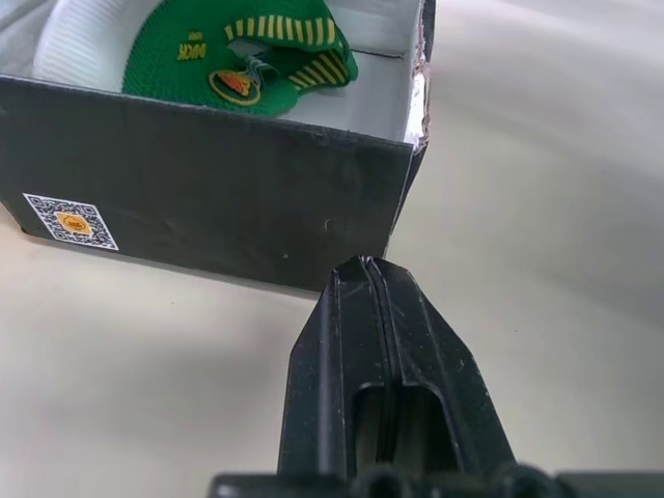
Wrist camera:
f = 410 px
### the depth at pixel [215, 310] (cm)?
14.0

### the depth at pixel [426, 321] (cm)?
7.0

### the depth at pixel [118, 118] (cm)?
9.6

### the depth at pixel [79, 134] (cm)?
10.1

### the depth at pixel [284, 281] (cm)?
13.9

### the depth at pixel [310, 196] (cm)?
10.6

